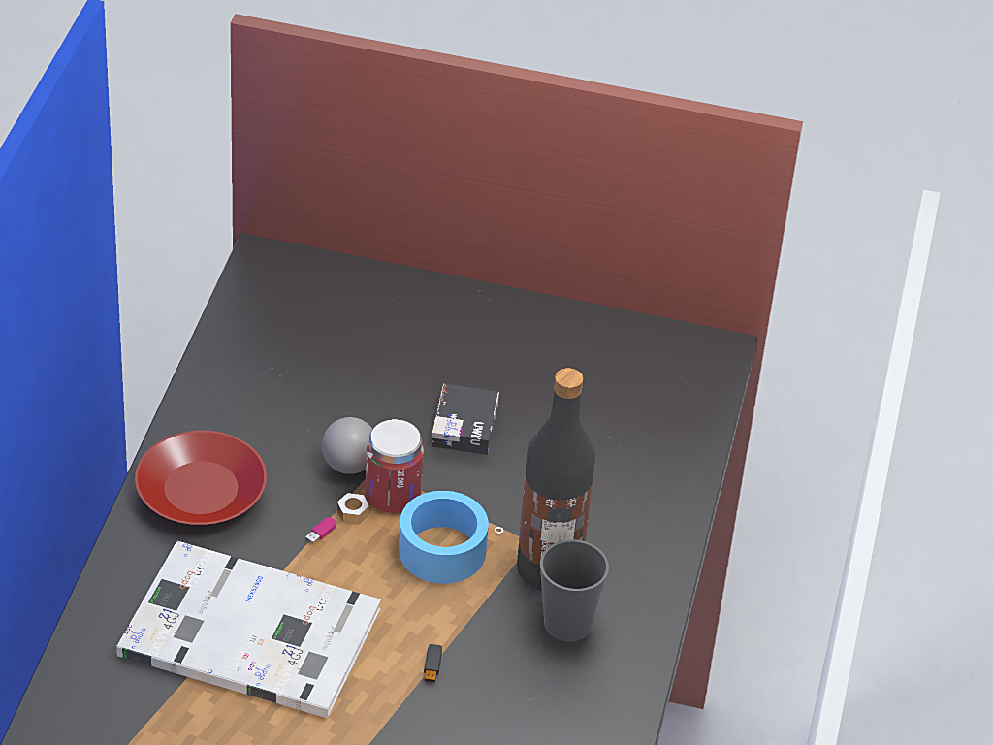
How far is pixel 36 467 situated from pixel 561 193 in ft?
2.467

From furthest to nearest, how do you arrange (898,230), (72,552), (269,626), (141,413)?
(898,230), (141,413), (72,552), (269,626)

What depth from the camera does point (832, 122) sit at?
5027mm

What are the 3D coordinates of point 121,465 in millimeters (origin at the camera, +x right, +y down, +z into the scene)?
(-530, 131, 3957)

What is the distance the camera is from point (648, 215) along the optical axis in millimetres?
3431

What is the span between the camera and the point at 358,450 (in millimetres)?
3262

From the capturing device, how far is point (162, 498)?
3251 millimetres

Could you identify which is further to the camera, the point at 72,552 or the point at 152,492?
the point at 72,552

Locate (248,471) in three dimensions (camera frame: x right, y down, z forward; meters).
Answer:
(-0.291, 0.117, 3.282)

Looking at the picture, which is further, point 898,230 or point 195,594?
point 898,230

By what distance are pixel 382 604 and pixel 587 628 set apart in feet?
0.766

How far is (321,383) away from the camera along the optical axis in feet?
11.202

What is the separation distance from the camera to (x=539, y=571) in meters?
3.171

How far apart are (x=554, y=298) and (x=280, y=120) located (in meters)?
0.413

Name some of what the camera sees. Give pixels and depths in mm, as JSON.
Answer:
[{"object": "book", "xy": [250, 629], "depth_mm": 3102}, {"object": "cup", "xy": [571, 587], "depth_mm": 3154}]

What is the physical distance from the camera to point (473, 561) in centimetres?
318.4

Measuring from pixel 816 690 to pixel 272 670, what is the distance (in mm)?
1235

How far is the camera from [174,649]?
307.5cm
